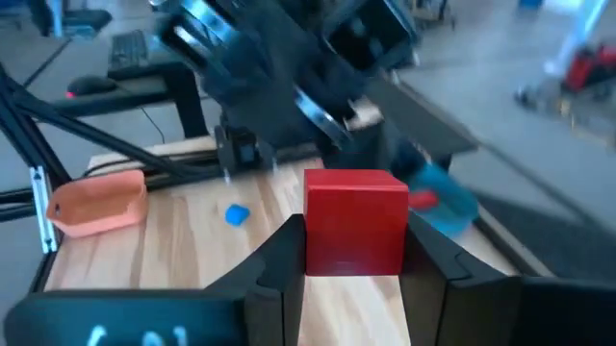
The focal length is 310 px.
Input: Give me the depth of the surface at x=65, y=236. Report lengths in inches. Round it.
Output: The camera is 23in from the surface at x=65, y=236.
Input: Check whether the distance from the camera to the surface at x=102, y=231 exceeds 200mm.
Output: yes
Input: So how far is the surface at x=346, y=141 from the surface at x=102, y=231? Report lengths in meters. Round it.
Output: roughly 0.56m
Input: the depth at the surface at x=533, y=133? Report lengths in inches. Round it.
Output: Roughly 103in from the viewpoint.
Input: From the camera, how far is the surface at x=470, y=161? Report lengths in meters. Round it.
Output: I'd say 2.28m.
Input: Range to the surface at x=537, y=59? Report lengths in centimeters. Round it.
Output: It's 387cm away.
